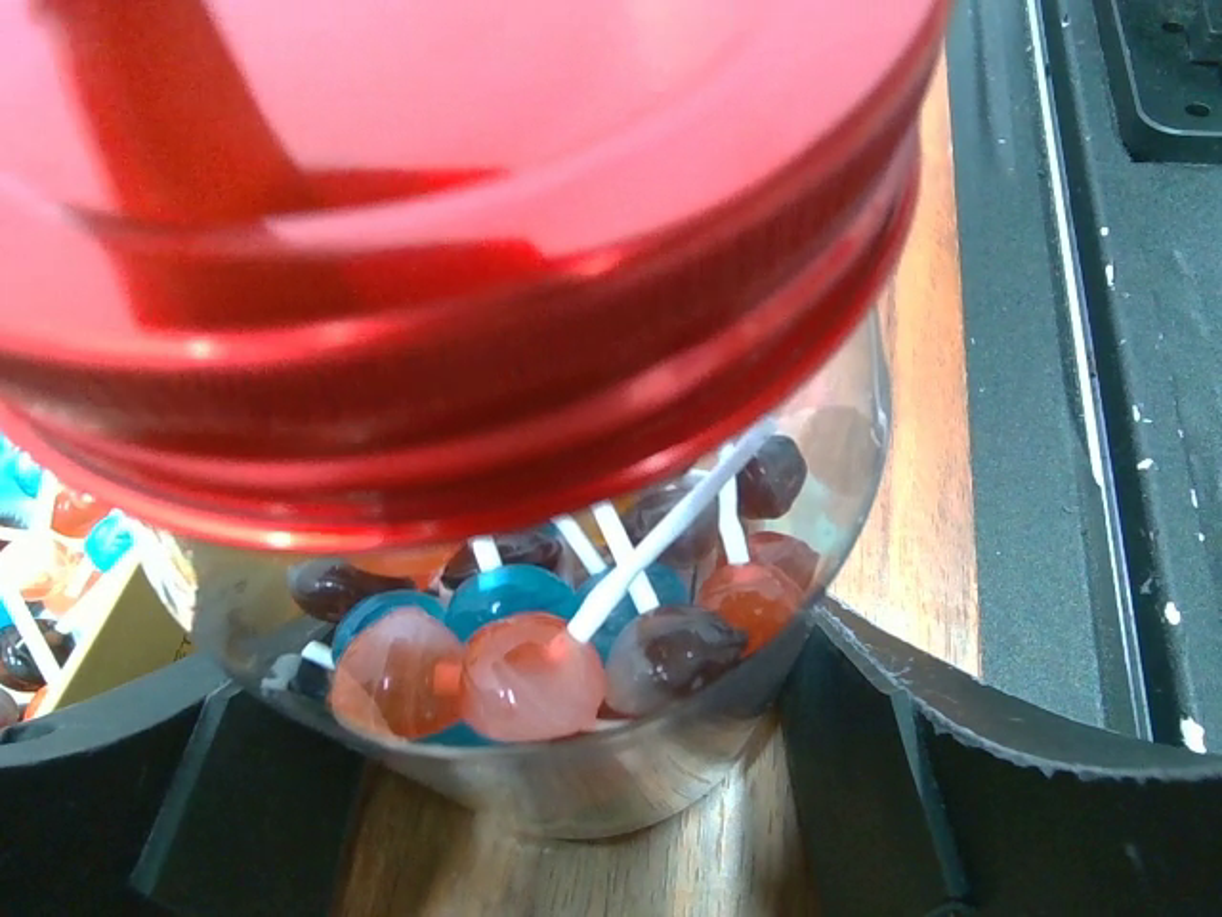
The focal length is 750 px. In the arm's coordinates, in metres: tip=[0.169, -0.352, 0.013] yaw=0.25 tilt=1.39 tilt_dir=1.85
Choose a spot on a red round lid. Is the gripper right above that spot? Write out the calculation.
Red round lid: at (459, 230)
Going straight down, the gripper lands at: (589, 604)
Error right in the picture ≈ 0.013 m, after correcting for the viewing angle (in raw pixels, the point is left of the landing spot)
Error up in the picture ≈ -0.022 m, after correcting for the viewing angle (in raw pixels, the point is above the landing spot)
Picture right, in the arm's axes = (cos(yaw), sin(yaw)) = (cos(0.25), sin(0.25)) = (0.969, 0.247)
Picture up, in the arm's axes = (-sin(yaw), cos(yaw)) = (-0.247, 0.969)
Move = error right × picture right + error up × picture up = 0.013 × (0.969, 0.247) + (-0.022) × (-0.247, 0.969) = (0.018, -0.018) m
New position = tip + move = (0.169, -0.352) + (0.018, -0.018) = (0.187, -0.370) m
Distance to move = √(0.018² + (-0.018)²) = 0.025 m
Lined up (within 0.02 m)? 0.025 ≥ 0.02, so no
